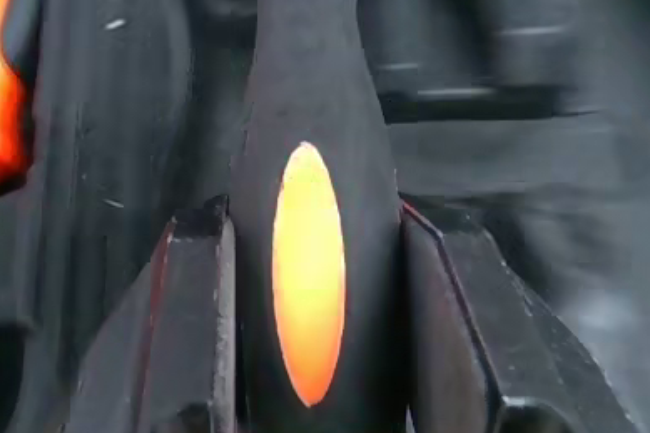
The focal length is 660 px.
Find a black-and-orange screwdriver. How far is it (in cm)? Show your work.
Pixel: (311, 201)
Edges: (238, 153), (390, 147)
Size in pixels = √((390 - 238)² + (153 - 147)²) = 152 px
True size ≈ 2.0 cm
Distance = focal length · true size / size in pixels = 660 · 2.0 / 152 = 8.7 cm
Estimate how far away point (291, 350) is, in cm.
7.7
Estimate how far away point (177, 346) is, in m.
0.062
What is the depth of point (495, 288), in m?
0.067
